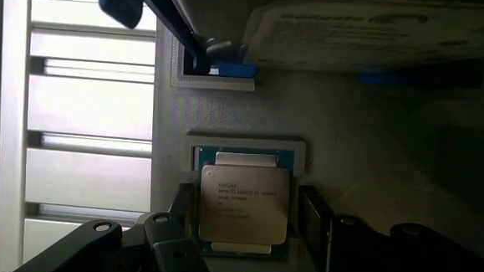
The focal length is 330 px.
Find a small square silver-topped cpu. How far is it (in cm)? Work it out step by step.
Position in the image: (242, 199)
Edge pixels: (199, 203), (288, 206)
Apparent size = √((288 - 199)² + (206 - 203)²) = 89 px
Real size ≈ 4.1 cm
Distance from the camera = focal length · real size / apparent size = 330 · 4.1 / 89 = 15.2 cm
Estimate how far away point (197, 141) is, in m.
0.157
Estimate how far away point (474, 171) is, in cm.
13.9
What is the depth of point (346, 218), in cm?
10.5
